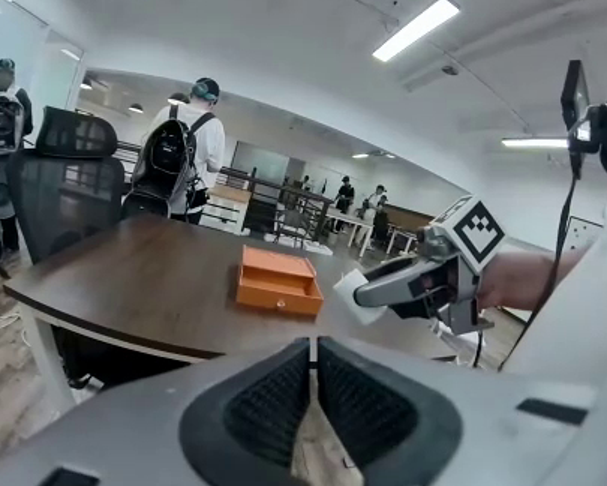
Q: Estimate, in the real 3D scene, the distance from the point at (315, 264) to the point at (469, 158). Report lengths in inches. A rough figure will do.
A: The estimated distance from the point at (469, 158) to the point at (315, 264) is 205 inches.
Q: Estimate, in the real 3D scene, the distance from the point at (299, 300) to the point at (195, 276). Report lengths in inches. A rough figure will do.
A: The estimated distance from the point at (195, 276) to the point at (299, 300) is 12 inches.
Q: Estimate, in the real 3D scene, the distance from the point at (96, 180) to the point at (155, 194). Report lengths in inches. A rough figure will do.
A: The estimated distance from the point at (155, 194) to the point at (96, 180) is 18 inches.
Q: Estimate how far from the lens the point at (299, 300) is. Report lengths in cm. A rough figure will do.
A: Measured from the camera, the point at (299, 300) is 63 centimetres away.
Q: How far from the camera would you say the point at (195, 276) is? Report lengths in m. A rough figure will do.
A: The z-distance from the camera to the point at (195, 276) is 0.64 metres.
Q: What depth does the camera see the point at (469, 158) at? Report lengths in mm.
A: Relative to the camera, the point at (469, 158) sits at a depth of 4196 millimetres.
